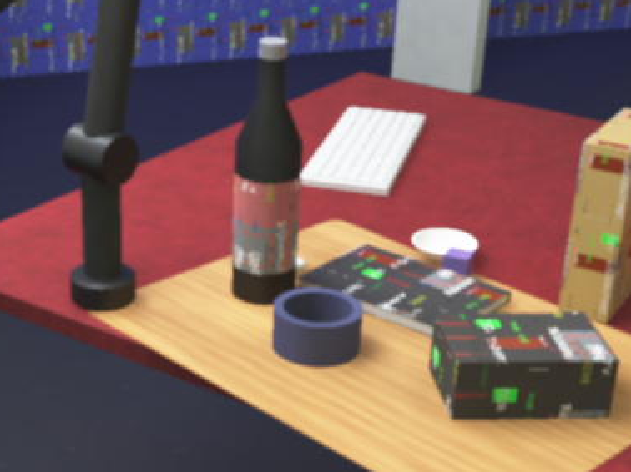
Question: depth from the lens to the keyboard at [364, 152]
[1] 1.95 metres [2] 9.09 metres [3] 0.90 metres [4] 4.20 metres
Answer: 1

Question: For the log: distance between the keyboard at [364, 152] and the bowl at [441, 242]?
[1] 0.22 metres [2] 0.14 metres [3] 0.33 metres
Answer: 3

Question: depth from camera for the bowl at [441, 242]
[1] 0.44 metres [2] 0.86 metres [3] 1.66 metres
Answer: 3

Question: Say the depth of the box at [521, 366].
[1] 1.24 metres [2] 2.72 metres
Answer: 1

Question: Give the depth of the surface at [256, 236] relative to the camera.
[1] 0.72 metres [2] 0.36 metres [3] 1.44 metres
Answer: 3

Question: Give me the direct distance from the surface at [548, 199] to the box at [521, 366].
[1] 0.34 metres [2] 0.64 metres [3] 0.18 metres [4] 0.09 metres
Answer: 2

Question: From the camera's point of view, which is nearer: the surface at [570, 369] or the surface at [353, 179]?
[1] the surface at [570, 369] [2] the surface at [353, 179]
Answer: 1

